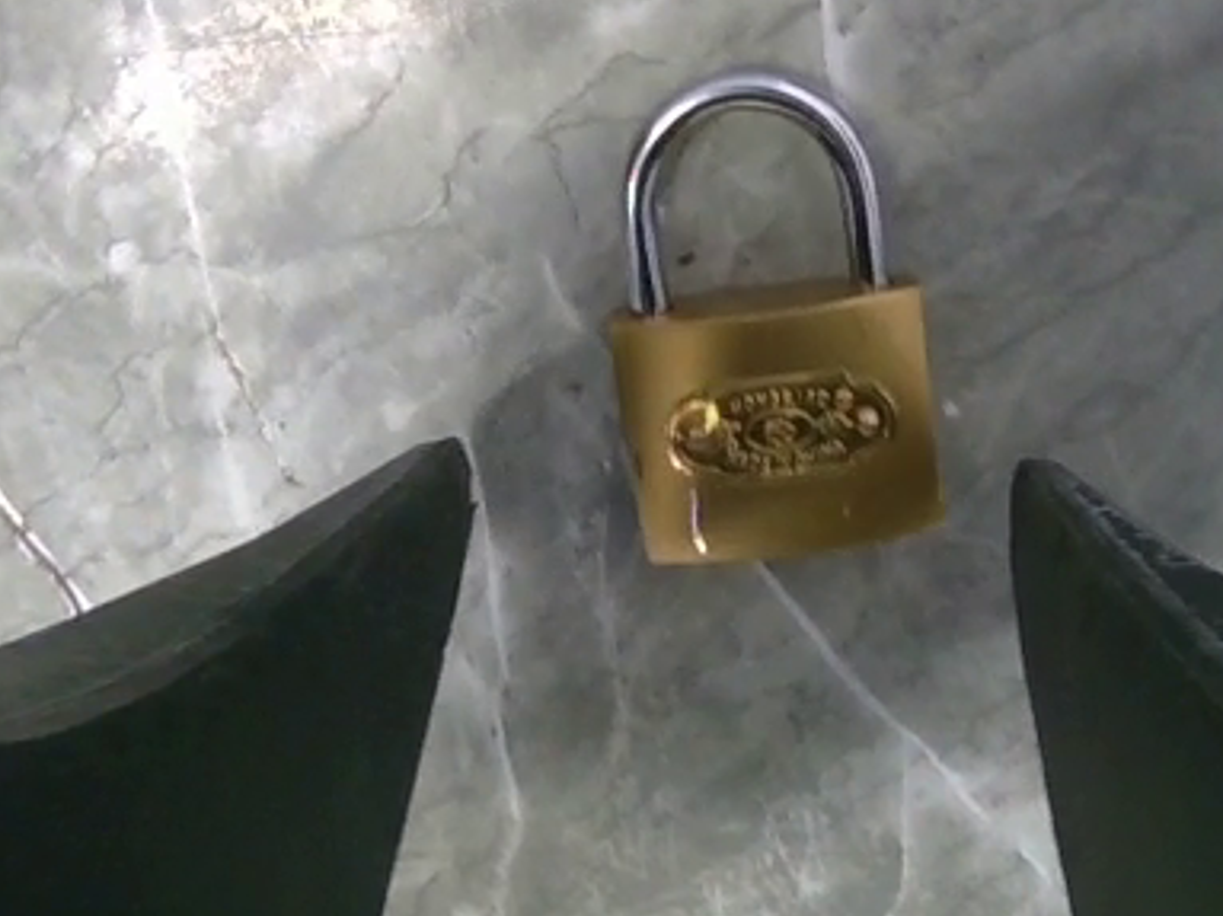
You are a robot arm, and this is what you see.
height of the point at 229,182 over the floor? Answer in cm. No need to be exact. about 0 centimetres
